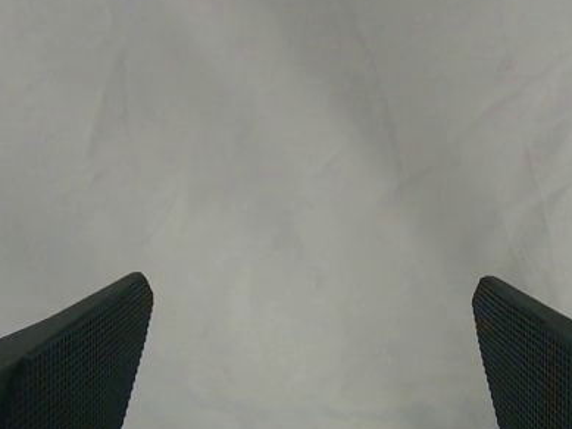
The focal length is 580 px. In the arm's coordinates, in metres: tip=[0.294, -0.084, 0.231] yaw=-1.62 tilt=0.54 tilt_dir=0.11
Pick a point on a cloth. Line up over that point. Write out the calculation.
Cloth: pixel (356, 83)
Going straight down, the gripper lands at: (348, 126)
Error right in the picture ≈ 0.005 m
Error up in the picture ≈ 0.026 m
Picture right, in the arm's axes = (cos(yaw), sin(yaw)) = (cos(-1.62), sin(-1.62)) = (-0.049, -0.999)
Picture up, in the arm's axes = (-sin(yaw), cos(yaw)) = (0.999, -0.049)
Move = error right * picture right + error up * picture up = 0.005 * (-0.049, -0.999) + 0.026 * (0.999, -0.049) = (0.026, -0.006) m
Target = tip + move = (0.294, -0.084) + (0.026, -0.006) = (0.320, -0.090) m
Length of the move = sqrt(0.026^2 + (-0.006)^2) = 0.027 m
Lined up already (within 0.02 m)? 0.027 >= 0.02, so no
